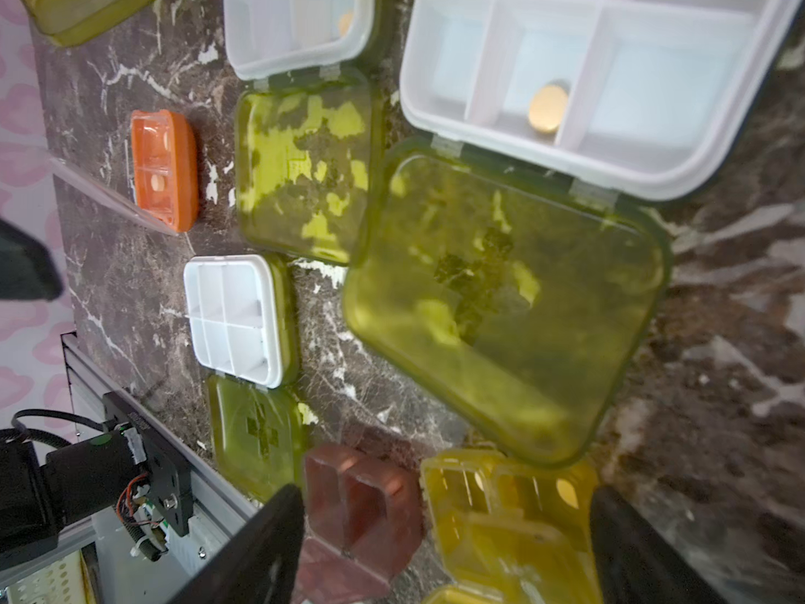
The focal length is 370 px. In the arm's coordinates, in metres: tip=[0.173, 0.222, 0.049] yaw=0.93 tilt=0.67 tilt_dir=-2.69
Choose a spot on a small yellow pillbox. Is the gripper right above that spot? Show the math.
Small yellow pillbox: pixel (513, 522)
Where the gripper would land: (497, 449)
Offset right in the image ~ 0.009 m
Offset up in the image ~ -0.014 m
Image right, in the arm's axes = (cos(yaw), sin(yaw)) = (cos(0.93), sin(0.93)) = (0.598, 0.802)
Image up, in the arm's axes = (-sin(yaw), cos(yaw)) = (-0.802, 0.598)
Move = offset right * image right + offset up * image up = 0.009 * (0.598, 0.802) + (-0.014) * (-0.802, 0.598) = (0.017, -0.001) m
New position = tip + move = (0.173, 0.222) + (0.017, -0.001) = (0.190, 0.221) m
Distance to move = sqrt(0.017**2 + (-0.001)**2) = 0.017 m
Lined up (within 0.02 m)? 0.017 < 0.02, so yes
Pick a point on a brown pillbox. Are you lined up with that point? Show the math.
Brown pillbox: pixel (364, 512)
Where the gripper would land: (497, 449)
Offset right in the image ~ -0.065 m
Offset up in the image ~ -0.051 m
Image right, in the arm's axes = (cos(yaw), sin(yaw)) = (cos(0.93), sin(0.93)) = (0.598, 0.802)
Image up, in the arm's axes = (-sin(yaw), cos(yaw)) = (-0.802, 0.598)
Move = offset right * image right + offset up * image up = -0.065 * (0.598, 0.802) + (-0.051) * (-0.802, 0.598) = (0.002, -0.083) m
New position = tip + move = (0.173, 0.222) + (0.002, -0.083) = (0.175, 0.139) m
Distance to move = sqrt(0.002**2 + (-0.083)**2) = 0.083 m
Lined up (within 0.02 m)? 0.083 >= 0.02, so no
